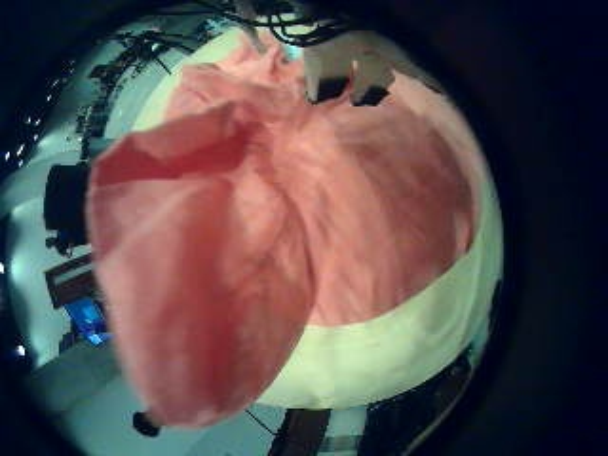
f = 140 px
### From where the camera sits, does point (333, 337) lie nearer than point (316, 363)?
Yep.

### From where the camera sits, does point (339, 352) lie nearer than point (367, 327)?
Nope.

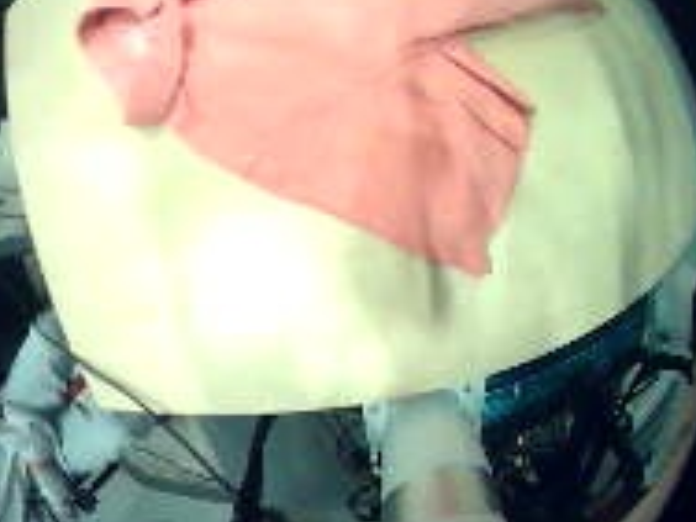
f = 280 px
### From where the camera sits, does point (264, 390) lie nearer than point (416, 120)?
Nope.

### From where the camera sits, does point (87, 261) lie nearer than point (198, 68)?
Nope.

